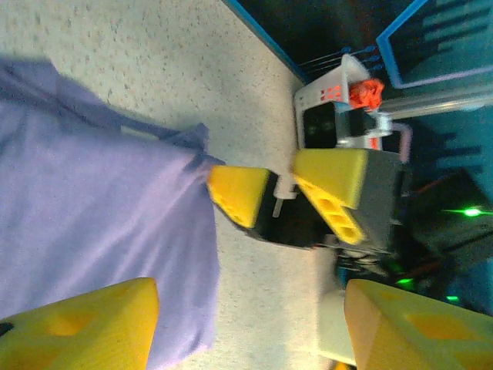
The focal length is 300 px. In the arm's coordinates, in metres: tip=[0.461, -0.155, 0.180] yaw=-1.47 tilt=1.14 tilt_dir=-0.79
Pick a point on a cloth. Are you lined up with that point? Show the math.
Cloth: pixel (105, 207)
Going straight down, the gripper lands at: (37, 262)
Error right in the image ≈ 0.033 m
Error up in the image ≈ 0.032 m
Image right, in the arm's axes = (cos(yaw), sin(yaw)) = (cos(-1.47), sin(-1.47)) = (0.101, -0.995)
Image up, in the arm's axes = (-sin(yaw), cos(yaw)) = (0.995, 0.101)
Move = error right × image right + error up × image up = 0.033 × (0.101, -0.995) + 0.032 × (0.995, 0.101) = (0.035, -0.030) m
Goal = tip + move = (0.461, -0.155) + (0.035, -0.030) = (0.496, -0.185) m
Length of the move = √(0.035² + (-0.030)²) = 0.046 m
Lined up (within 0.02 m)? 0.046 ≥ 0.02, so no
